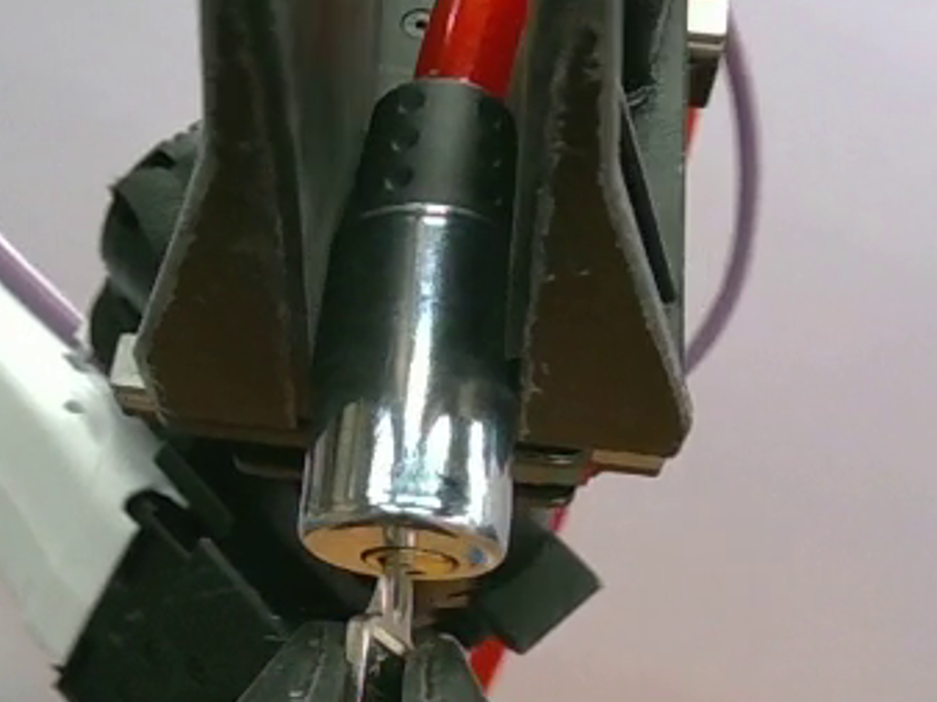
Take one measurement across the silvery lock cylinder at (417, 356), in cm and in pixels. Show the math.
Actual size ≈ 5.6 cm
Opposite edges: (401, 566), (439, 82)
Apparent size = sqrt((439 - 401)^2 + (566 - 82)^2) = 485 px
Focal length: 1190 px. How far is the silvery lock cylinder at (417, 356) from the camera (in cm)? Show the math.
Depth = focal length * actual size / apparent size = 1190 * 5.6 / 485 = 13.7 cm
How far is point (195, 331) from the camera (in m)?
0.130
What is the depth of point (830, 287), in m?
0.705
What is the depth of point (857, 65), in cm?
64.6
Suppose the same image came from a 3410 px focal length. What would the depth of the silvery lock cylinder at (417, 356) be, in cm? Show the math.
Depth = focal length * actual size / apparent size = 3410 * 5.6 / 485 = 39.4 cm
